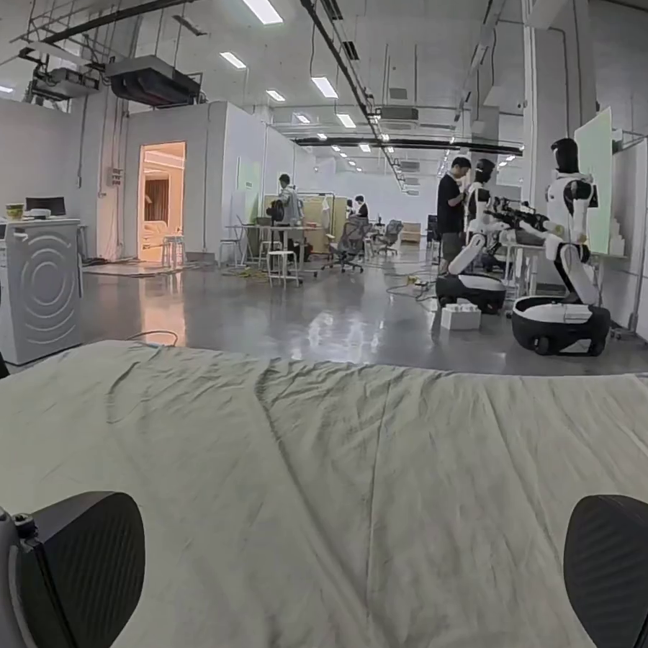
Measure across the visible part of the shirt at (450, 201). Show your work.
Real span ≈ 68.1 cm
Edge pixels: (450, 174), (450, 233)
Span in the image = 233 - 174 = 59 px
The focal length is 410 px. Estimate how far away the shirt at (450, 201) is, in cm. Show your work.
Distance from the camera = focal length * real span / span in the image = 410 * 68.1 / 59 = 473.2 cm
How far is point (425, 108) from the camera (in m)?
7.484
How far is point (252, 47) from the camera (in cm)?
647.4
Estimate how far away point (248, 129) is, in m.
6.979
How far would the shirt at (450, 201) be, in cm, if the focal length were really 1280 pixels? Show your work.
Distance from the camera = focal length * real span / span in the image = 1280 * 68.1 / 59 = 1477.4 cm
